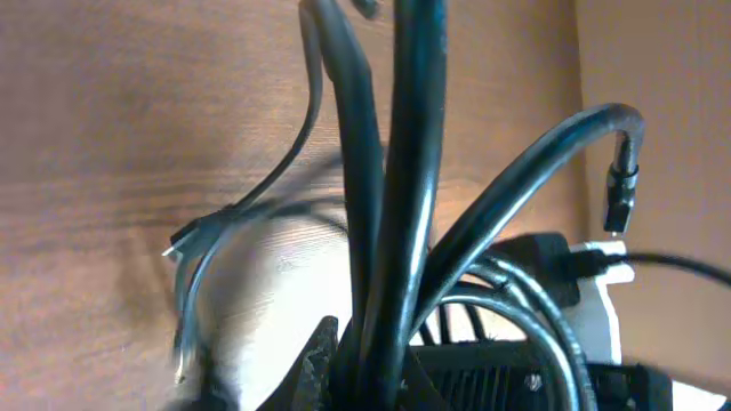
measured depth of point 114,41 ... 22.8 centimetres
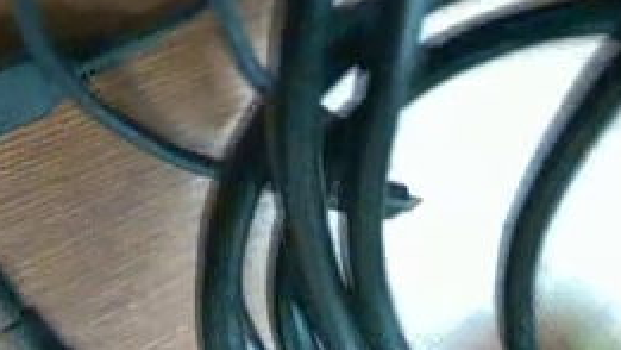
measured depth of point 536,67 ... 29.9 centimetres
